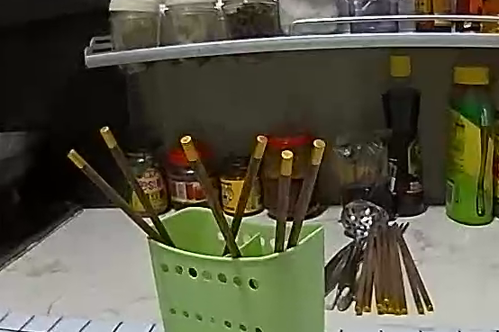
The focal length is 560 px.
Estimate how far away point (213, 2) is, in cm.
77.4
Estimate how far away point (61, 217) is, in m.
0.947
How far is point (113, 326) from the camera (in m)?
0.574
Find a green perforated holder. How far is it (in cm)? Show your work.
Position in the image: (230, 310)
Opposite edges: (159, 305), (323, 305)
Size in pixels = 323 - 159 = 164 px
Physical size ≈ 13.9 cm
Distance = focal length × physical size / size in pixels = 560 × 13.9 / 164 = 47.5 cm
